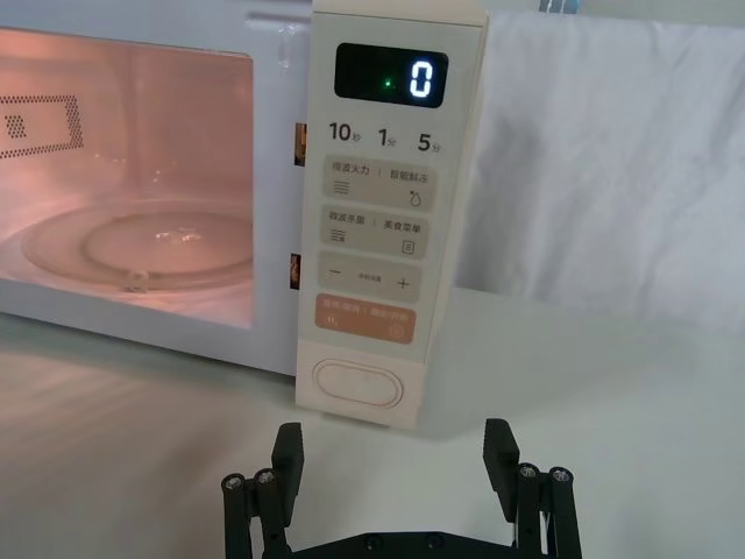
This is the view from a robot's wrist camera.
wondering how long the button @ [359, 382] is
A: 56 millimetres B: 103 millimetres C: 188 millimetres
A

If I'm looking through this camera, how far away is the button @ [359, 382]?
A: 2271 millimetres B: 285 millimetres C: 570 millimetres D: 1137 millimetres
B

